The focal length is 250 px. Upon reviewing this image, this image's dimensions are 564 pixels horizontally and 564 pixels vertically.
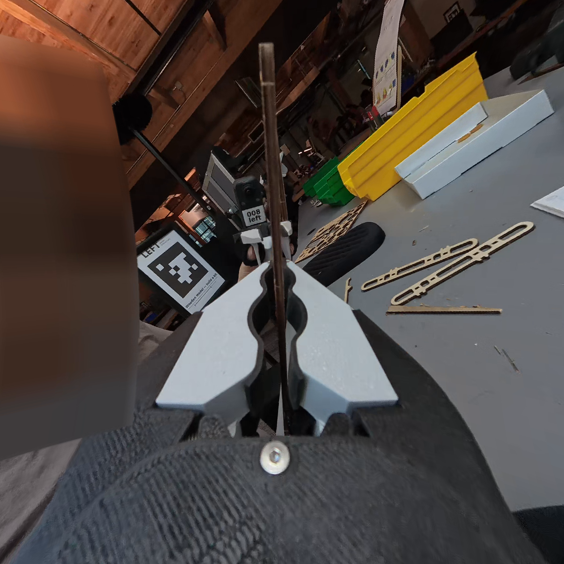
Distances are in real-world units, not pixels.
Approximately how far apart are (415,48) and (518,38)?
2727mm

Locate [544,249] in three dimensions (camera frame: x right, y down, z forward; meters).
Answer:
(0.197, -0.024, 0.191)

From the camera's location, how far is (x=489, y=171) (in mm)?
331

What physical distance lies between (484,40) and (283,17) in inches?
132.02

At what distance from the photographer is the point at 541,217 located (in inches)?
8.47

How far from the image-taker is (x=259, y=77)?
14.338ft

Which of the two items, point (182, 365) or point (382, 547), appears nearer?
point (382, 547)

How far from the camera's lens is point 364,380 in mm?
70

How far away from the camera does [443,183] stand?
38.8 centimetres

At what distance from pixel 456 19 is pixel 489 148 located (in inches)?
198.76

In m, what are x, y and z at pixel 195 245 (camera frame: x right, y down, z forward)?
(-0.328, -0.133, 0.935)

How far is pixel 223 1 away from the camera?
3.754 meters

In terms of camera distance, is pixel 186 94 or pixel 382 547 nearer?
pixel 382 547

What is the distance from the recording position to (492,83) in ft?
2.080

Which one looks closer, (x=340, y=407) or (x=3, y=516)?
(x=340, y=407)

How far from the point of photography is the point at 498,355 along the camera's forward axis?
0.158 meters

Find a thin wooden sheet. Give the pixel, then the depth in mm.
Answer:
(270, 167), 90 mm

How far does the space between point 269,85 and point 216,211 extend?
6.244 feet
